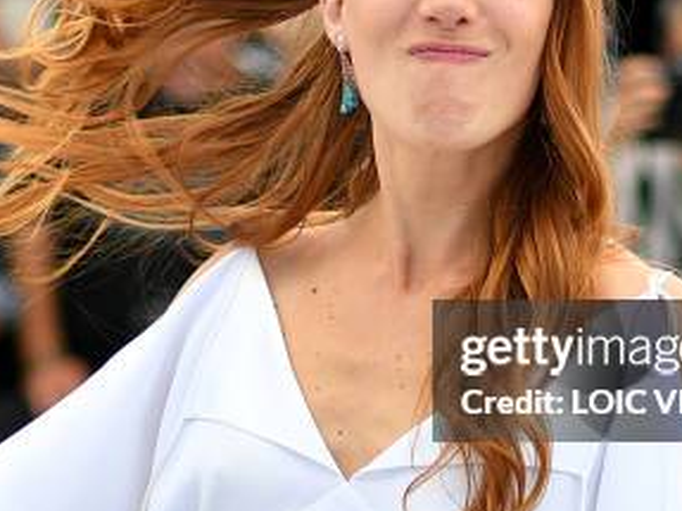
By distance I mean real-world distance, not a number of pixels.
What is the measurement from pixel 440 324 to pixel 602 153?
28 centimetres

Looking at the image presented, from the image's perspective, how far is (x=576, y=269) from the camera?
6241mm

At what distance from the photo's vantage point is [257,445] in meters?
6.40

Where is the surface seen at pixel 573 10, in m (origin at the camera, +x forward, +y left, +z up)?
(6.25, -0.27, 0.28)

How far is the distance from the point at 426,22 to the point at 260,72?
121 inches

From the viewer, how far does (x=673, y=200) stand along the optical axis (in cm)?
1251

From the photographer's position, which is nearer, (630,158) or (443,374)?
(443,374)

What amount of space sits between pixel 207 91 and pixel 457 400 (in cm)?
207

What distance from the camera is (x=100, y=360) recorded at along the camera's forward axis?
1261 centimetres

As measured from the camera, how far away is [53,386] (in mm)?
12467

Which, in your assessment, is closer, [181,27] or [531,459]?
[531,459]

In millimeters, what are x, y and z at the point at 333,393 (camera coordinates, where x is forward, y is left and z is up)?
(6455, 8, -162)

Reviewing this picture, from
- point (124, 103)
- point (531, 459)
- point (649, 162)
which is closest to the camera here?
point (531, 459)

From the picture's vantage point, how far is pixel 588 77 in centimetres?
630

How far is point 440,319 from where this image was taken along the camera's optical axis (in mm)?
6404

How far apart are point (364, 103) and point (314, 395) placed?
37 centimetres

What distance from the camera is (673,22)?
12.9 metres

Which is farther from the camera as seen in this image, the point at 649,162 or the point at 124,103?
the point at 649,162

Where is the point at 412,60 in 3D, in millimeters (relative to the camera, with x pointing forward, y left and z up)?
(6175, -80, 219)

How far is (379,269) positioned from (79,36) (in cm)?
88

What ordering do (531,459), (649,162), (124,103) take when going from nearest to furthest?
(531,459) < (124,103) < (649,162)

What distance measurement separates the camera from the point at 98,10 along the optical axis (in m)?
7.35

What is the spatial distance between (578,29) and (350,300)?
53 centimetres
